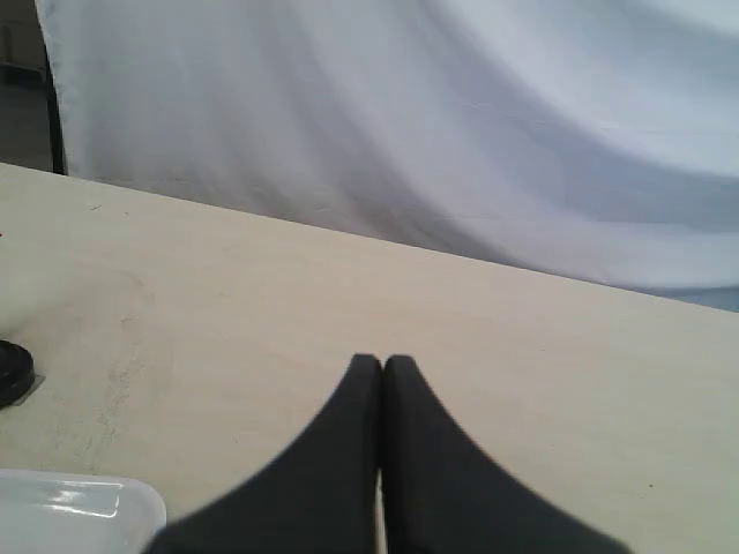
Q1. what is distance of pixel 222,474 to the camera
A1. 0.356 meters

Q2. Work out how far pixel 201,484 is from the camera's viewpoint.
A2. 0.347 meters

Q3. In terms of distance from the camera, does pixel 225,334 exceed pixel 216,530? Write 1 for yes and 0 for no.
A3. 1

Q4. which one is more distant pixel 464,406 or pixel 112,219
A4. Pixel 112,219

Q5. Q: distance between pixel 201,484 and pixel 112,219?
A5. 0.378 meters

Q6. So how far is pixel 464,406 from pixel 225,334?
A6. 0.206 meters

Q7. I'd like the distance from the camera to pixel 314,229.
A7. 0.692 meters

